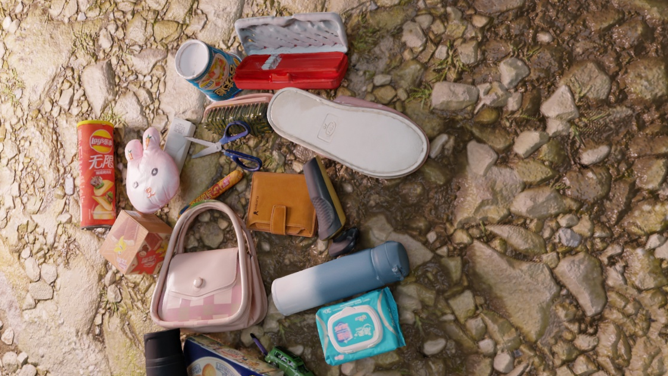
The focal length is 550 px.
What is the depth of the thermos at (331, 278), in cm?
86.4
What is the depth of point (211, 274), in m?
0.918
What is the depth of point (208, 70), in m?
0.928
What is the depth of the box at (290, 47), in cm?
91.7
